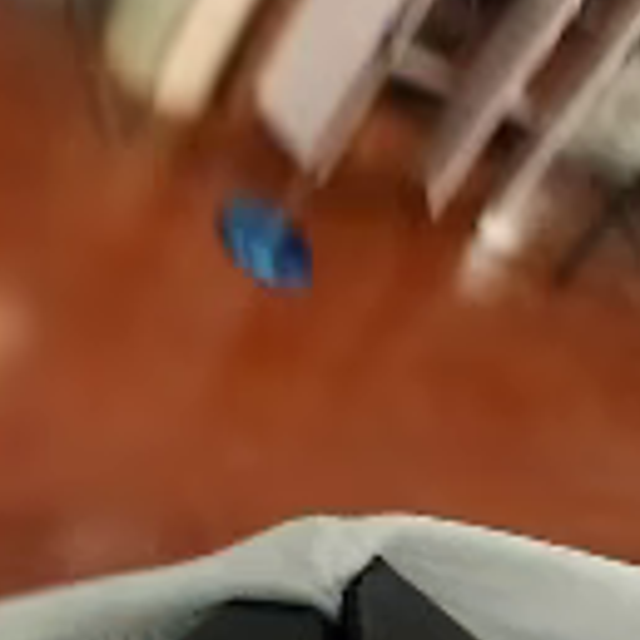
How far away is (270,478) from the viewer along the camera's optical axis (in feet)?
7.943

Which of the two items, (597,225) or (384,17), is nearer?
(384,17)

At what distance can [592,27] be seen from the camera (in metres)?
3.663

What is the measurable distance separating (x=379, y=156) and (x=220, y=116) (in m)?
0.572

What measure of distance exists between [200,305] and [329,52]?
779 millimetres

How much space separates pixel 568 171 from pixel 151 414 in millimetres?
2523

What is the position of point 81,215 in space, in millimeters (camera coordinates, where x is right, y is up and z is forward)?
(-540, 235, 2747)

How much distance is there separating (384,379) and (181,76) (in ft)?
3.292

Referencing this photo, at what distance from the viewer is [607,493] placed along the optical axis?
314.1 centimetres

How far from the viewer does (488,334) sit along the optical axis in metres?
3.391

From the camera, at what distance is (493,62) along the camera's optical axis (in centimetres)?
352.8

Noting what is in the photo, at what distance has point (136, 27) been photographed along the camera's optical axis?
324.2cm

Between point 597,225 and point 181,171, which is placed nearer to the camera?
point 181,171

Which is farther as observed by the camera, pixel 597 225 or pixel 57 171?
pixel 597 225

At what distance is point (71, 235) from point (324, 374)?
0.654 meters

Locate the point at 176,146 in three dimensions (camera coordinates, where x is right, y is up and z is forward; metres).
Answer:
(-0.377, 0.454, 3.183)

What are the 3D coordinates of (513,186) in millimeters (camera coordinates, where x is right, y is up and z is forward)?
(633, 438, 3926)

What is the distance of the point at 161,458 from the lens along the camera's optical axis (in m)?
2.295

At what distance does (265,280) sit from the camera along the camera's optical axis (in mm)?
2950

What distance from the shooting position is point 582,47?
3.698m

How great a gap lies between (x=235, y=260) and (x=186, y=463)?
75.3cm
